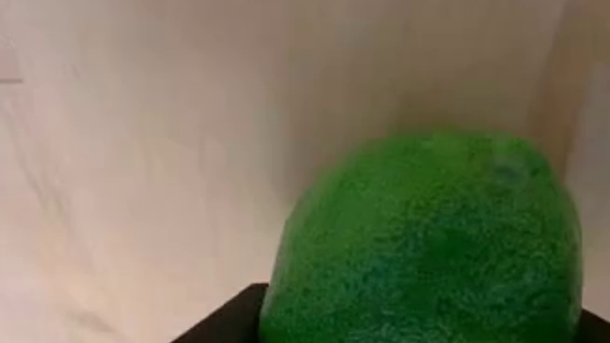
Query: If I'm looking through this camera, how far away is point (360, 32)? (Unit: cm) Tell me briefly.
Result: In this image, the depth of point (360, 32) is roughly 9.1 cm.
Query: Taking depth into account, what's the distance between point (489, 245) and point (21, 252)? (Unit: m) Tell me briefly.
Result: The 3D distance between point (489, 245) and point (21, 252) comes to 0.099 m.
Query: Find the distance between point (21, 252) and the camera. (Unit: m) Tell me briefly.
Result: The distance from the camera to point (21, 252) is 0.128 m.
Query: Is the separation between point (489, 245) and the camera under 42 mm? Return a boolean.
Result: false
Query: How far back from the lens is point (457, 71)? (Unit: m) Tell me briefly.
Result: Point (457, 71) has a depth from the camera of 0.092 m.
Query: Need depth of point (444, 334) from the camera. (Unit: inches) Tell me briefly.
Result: The z-distance from the camera to point (444, 334) is 2.9 in.
